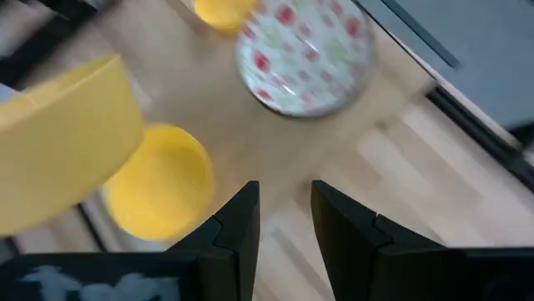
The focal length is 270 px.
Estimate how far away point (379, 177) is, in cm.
42.7
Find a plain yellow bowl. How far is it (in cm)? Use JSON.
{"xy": [160, 187], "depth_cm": 31.0}
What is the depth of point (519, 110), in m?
1.147
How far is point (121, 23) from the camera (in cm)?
55.7
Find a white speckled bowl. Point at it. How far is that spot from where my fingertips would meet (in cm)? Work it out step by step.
Where the fingertips would meet: pixel (292, 195), depth: about 10.9 cm
White speckled bowl: pixel (304, 48), depth: about 28.4 cm
Forward = object depth - fingertip depth = 28.4 - 10.9 = 17.5 cm
Right of the fingertips: about 3.1 cm
Down from the fingertips: about -12.4 cm
Total distance = sqrt(forward^2 + right^2 + down^2) = sqrt(17.5^2 + 3.1^2 + (-12.4)^2) = 21.7 cm
